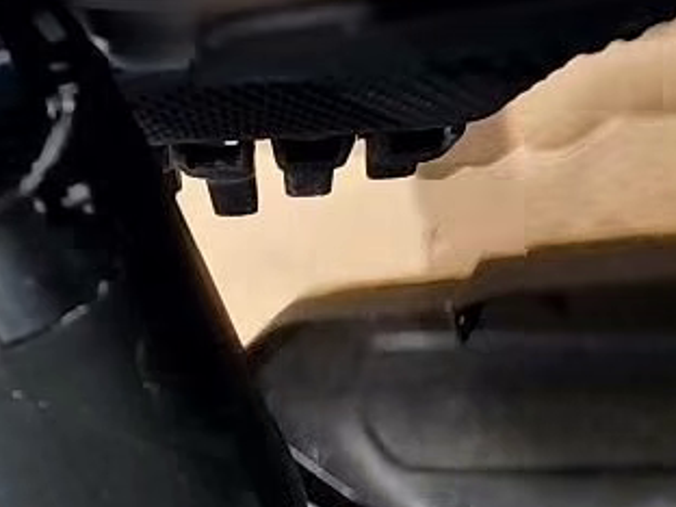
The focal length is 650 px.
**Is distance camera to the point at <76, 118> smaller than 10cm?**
yes

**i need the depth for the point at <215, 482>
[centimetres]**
5.9cm

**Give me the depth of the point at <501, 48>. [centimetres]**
6.6cm

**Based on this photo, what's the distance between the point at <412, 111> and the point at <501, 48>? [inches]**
0.5in

